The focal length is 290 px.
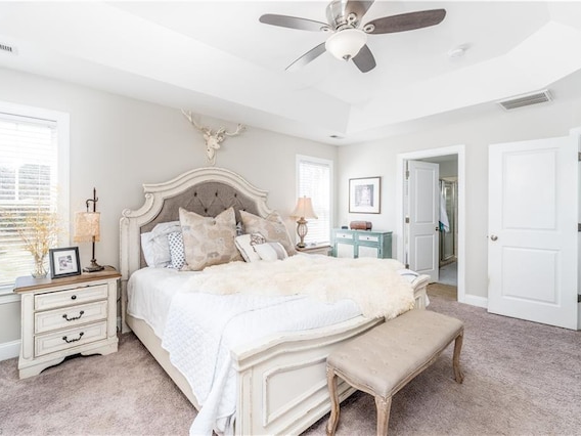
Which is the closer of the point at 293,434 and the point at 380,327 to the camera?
the point at 293,434

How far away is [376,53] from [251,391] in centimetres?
302

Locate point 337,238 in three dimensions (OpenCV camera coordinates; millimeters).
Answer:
(802, 366, 5036)

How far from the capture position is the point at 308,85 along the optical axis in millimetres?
3482

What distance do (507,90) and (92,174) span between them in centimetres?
434

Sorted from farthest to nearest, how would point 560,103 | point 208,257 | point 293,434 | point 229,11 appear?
1. point 560,103
2. point 208,257
3. point 229,11
4. point 293,434

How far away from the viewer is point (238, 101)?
10.4ft

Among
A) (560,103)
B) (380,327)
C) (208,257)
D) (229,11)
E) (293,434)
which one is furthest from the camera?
(560,103)

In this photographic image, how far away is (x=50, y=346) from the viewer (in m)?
2.20

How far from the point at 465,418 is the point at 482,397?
299 millimetres

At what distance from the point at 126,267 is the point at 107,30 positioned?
2.09 m

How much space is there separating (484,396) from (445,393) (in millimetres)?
246

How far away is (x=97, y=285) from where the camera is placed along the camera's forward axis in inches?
94.5

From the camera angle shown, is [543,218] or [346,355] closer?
[346,355]

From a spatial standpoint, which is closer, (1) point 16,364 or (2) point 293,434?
(2) point 293,434

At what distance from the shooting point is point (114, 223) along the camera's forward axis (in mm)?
2950

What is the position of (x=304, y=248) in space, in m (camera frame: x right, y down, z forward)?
(0.19, 0.44, 4.20)

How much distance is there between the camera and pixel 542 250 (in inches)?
131

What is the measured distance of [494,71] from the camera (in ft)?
9.95

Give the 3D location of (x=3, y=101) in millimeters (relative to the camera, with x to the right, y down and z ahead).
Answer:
(-2413, -975, 2383)

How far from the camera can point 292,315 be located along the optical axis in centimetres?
160

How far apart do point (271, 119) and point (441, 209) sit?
421cm

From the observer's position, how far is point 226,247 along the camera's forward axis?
9.44 feet
